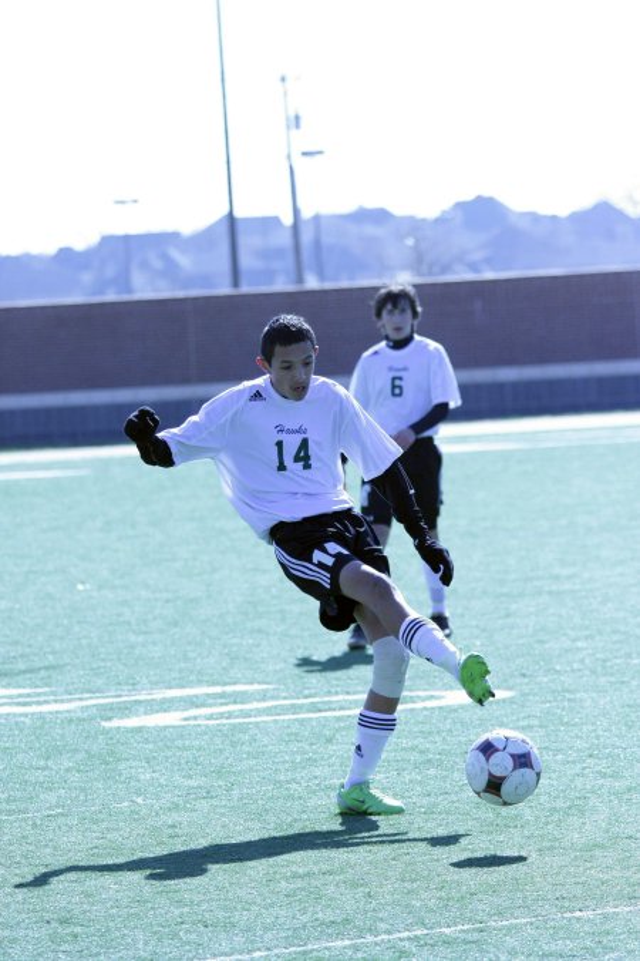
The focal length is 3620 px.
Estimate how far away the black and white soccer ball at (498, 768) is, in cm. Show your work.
Opposite edges: (464, 767), (541, 767)
Real size ≈ 25.4 cm
Apparent size = 541 − 464 = 77 px
Distance = focal length × real size / apparent size = 3620 × 25.4 / 77 = 1194.1 cm
